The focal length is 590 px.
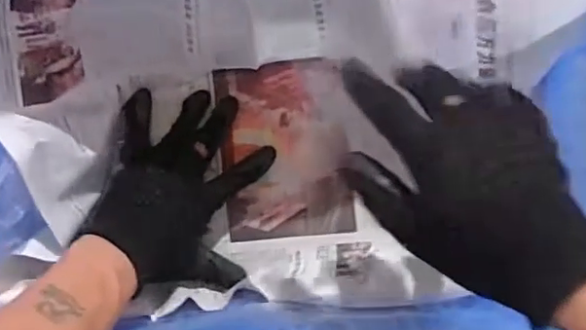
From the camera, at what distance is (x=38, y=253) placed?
17.58 inches

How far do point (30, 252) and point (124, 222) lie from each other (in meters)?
0.086

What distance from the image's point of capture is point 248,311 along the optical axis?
19.45 inches

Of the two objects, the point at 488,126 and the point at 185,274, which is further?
the point at 185,274

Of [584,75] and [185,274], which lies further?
[185,274]

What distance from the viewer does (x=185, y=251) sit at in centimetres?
52.8

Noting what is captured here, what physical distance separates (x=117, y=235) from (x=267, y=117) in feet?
0.578

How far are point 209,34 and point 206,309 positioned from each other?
9.26 inches

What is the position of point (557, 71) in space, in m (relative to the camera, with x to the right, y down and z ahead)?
(0.195, -0.070, 0.465)

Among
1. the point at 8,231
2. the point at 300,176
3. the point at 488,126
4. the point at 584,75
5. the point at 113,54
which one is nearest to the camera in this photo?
the point at 488,126

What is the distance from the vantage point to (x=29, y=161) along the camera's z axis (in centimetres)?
42.2

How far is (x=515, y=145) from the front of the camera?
338 mm

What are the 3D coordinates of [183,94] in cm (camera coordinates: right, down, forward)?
(-10.6, -6.7, 55.1)

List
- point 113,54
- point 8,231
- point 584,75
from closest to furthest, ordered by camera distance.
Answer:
point 8,231 < point 584,75 < point 113,54

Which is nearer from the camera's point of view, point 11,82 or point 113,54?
point 11,82

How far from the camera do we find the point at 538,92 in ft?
1.581

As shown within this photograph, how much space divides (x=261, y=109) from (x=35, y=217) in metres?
0.229

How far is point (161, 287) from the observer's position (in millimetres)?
515

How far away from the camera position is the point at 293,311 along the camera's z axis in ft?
1.613

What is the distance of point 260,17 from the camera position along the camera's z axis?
1.648ft

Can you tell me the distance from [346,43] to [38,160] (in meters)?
0.272

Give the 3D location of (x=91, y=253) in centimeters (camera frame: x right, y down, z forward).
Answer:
(-14.7, 6.5, 41.1)

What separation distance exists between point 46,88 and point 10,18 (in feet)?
0.203
